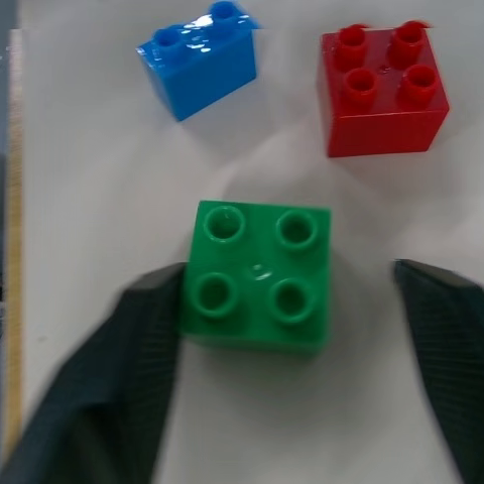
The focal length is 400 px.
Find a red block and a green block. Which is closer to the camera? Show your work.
Red block: at (384, 105), depth ≈ 10.9 cm
Green block: at (256, 276), depth ≈ 8.9 cm
Compare the depths: 8.9 < 10.9
Answer: green block
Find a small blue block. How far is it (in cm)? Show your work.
Position in the image: (198, 61)
Opposite edges: (187, 24), (227, 94)
Span in the image = sqrt((227 - 187)^2 + (94 - 24)^2) = 81 px
True span ≈ 2.5 cm
Distance from the camera = focal length * true span / span in the image = 400 * 2.5 / 81 = 12.3 cm
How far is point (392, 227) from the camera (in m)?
0.116
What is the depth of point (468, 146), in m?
0.125
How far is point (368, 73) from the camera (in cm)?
10.9
